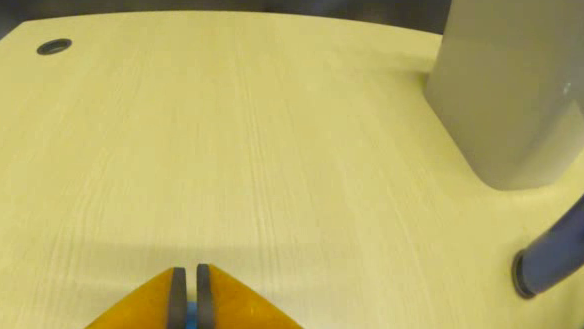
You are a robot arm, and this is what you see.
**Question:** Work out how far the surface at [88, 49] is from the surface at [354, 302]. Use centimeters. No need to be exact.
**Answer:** ~45 centimeters

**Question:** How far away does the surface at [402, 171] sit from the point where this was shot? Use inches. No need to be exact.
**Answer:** ~12 inches

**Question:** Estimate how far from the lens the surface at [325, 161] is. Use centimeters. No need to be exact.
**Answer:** ~28 centimeters

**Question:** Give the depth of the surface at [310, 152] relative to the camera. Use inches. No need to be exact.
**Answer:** ~11 inches

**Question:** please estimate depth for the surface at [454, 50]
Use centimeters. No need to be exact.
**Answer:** ~32 centimeters

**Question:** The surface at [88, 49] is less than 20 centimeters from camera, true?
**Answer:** nope

